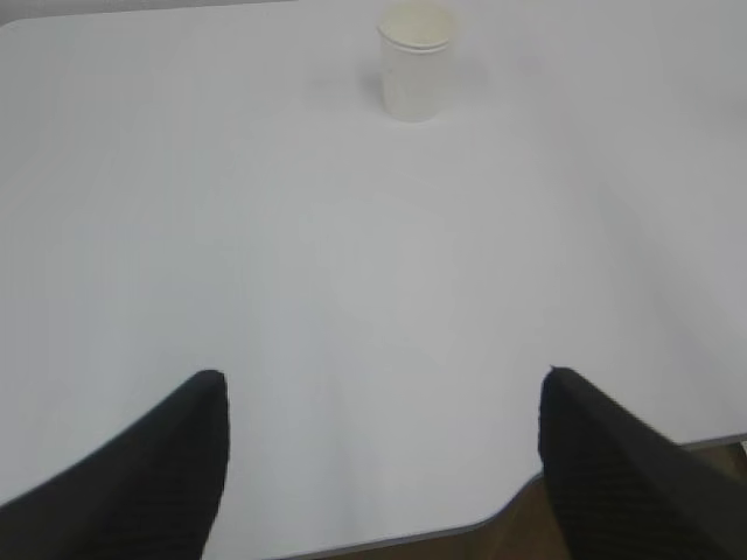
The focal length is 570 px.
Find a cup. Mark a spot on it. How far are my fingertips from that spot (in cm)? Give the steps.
Where the fingertips would meet: pixel (384, 412), depth ≈ 12.0 cm
Cup: pixel (416, 29), depth ≈ 52.3 cm
Forward = object depth - fingertip depth = 52.3 - 12.0 = 40.3 cm
Right of the fingertips ≈ 3.6 cm
Down from the fingertips ≈ -24.2 cm
Distance = sqrt(forward^2 + right^2 + down^2) = sqrt(40.3^2 + 3.6^2 + (-24.2)^2) = 47.1 cm
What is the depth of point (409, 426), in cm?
36.9
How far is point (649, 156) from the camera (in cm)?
52.6
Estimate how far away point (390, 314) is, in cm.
42.0
